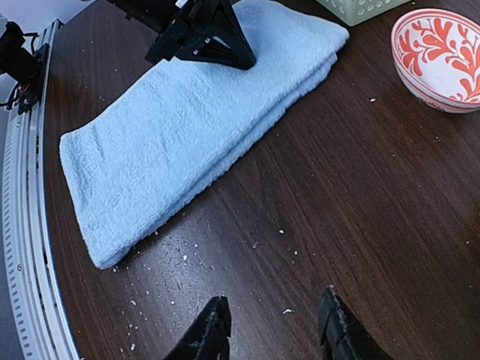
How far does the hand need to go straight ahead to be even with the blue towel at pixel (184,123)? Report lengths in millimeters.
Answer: It's 211 millimeters.
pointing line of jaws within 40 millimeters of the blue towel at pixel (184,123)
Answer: no
